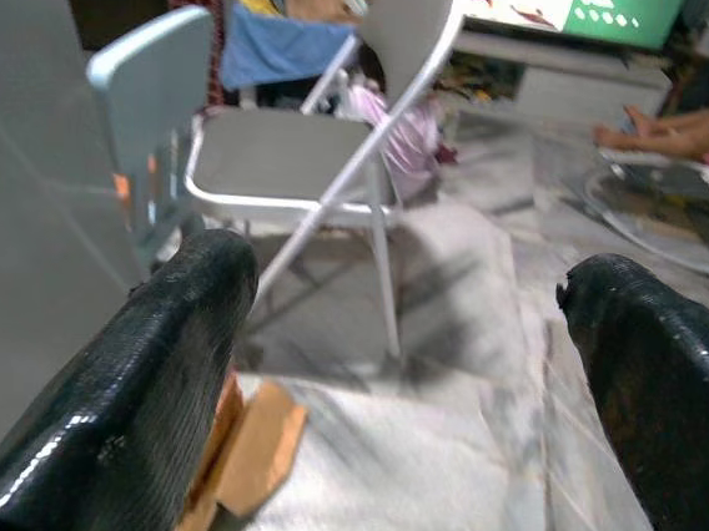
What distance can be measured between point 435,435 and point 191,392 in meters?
0.92

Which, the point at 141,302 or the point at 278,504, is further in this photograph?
the point at 278,504

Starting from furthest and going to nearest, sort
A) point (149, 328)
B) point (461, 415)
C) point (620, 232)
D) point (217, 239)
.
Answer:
point (620, 232)
point (461, 415)
point (217, 239)
point (149, 328)

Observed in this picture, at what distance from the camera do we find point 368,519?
2.652ft

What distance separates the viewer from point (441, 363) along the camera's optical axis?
1.04 meters

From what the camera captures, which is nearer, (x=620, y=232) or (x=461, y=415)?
(x=461, y=415)

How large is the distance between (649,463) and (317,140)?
3.015 ft

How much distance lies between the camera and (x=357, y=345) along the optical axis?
1.05 m

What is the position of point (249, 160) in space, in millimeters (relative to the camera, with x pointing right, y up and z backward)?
(-183, 182, -866)

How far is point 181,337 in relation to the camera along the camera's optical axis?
0.07 metres

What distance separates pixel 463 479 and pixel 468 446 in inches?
2.46

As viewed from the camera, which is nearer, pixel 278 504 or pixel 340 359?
pixel 278 504

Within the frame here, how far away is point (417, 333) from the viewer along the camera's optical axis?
43.12 inches

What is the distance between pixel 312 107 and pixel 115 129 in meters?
0.48

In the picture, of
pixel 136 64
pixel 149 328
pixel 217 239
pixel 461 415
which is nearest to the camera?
pixel 149 328

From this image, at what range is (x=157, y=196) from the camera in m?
0.86

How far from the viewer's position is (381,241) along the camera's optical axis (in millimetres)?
843

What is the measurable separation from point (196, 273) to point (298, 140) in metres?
0.89

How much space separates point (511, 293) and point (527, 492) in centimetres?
48.7

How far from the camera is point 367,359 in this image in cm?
102.8

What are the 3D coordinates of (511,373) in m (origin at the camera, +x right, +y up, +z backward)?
(0.325, -0.224, -1.048)

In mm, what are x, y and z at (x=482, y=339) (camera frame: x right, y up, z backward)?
(280, -163, -1106)

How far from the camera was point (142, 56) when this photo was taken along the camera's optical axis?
663 millimetres
